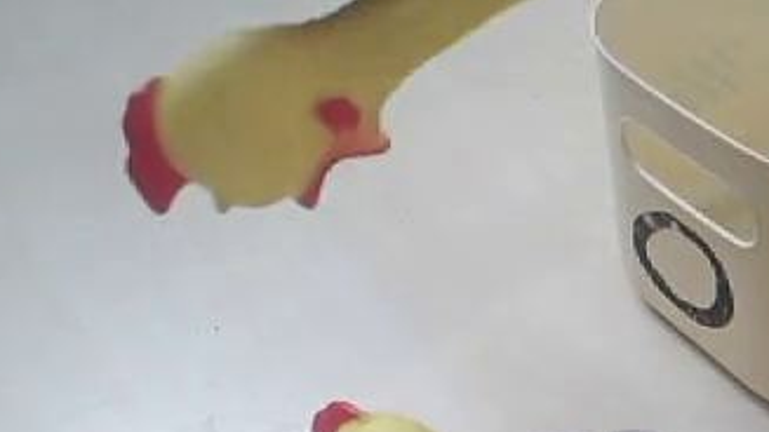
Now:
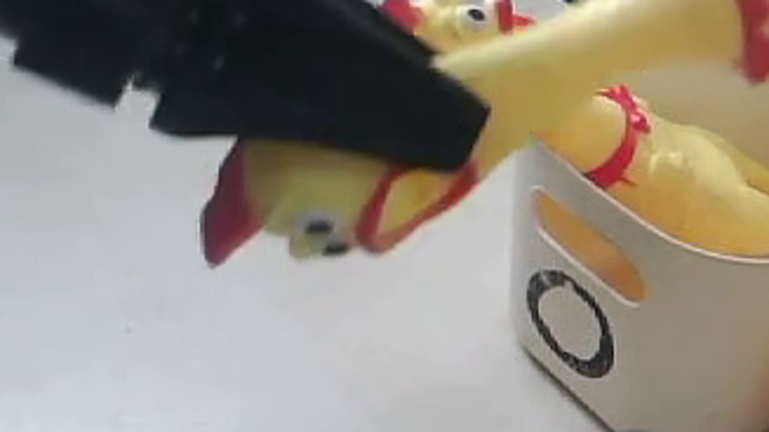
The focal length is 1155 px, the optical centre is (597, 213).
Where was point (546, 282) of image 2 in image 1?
[652, 225]
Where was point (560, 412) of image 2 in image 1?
[686, 366]
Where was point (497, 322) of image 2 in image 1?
[610, 273]
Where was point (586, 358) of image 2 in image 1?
[705, 306]
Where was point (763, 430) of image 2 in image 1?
out of view
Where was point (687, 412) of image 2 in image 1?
out of view
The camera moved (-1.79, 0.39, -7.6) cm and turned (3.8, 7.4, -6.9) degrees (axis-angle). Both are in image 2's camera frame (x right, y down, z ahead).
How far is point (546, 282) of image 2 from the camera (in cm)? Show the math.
Match in image 1: (652, 225)
Lens distortion: small
With the camera's turn undone = (652, 225) rotated by (-3.8, -7.4, 6.9) degrees = (496, 299)
Disparity in x = 496 − 546 = -50 px
Pixels from centre = 496 − 597 = -101 px
Depth = (focal length × move right − pixels from centre × move ahead) / disparity = (1155 × (-1.79) − (-101) × (-7.6)) / (-50) = (-2067.45 − 767.6) / (-50) = -2835.05 / (-50) = 56.7 cm
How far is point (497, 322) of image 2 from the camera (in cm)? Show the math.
Match in image 1: (610, 273)
Lens distortion: small
With the camera's turn undone = (610, 273) rotated by (-3.8, -7.4, 6.9) degrees = (448, 343)
Disparity in x = 448 − 497 = -49 px
Pixels from centre = 448 − 597 = -149 px
Depth = (focal length × move right − pixels from centre × move ahead) / disparity = (1155 × (-1.79) − (-149) × (-7.6)) / (-49) = (-2067.45 − 1132.4) / (-49) = -3199.85 / (-49) = 65.3 cm
